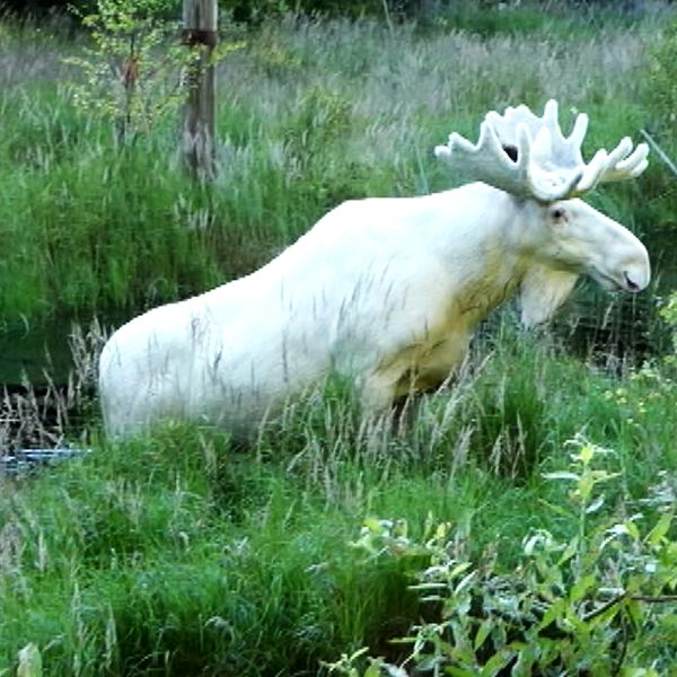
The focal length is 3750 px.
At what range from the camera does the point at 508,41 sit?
127ft

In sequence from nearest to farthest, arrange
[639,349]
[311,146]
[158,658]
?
[158,658]
[639,349]
[311,146]

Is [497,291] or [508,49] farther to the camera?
[508,49]

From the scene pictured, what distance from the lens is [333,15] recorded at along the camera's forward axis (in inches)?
1994

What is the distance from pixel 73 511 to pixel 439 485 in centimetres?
116

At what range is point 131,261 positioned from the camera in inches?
829

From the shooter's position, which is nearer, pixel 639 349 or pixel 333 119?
pixel 639 349

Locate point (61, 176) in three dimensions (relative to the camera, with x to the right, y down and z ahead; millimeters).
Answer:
(-1641, -959, 22219)

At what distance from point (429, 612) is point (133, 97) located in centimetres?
1344

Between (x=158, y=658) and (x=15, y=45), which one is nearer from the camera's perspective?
(x=158, y=658)

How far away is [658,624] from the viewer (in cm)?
683

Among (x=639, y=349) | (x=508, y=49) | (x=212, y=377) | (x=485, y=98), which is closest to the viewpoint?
(x=212, y=377)

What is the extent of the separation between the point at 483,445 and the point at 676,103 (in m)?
16.1

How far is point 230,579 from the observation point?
10.6 m

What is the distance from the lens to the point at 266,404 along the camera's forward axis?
41.3 ft

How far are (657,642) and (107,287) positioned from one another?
45.9 feet

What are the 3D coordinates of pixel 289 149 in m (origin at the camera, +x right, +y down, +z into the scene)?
(-0.32, -1.21, 24.08)

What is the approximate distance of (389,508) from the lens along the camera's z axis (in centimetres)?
1120

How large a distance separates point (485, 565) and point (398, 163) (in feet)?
53.9

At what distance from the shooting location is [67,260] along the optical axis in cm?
2092

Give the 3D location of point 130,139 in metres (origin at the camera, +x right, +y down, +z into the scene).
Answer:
(-1.30, -1.25, 23.52)

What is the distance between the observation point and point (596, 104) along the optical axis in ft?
104

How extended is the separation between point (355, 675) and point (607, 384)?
334 inches
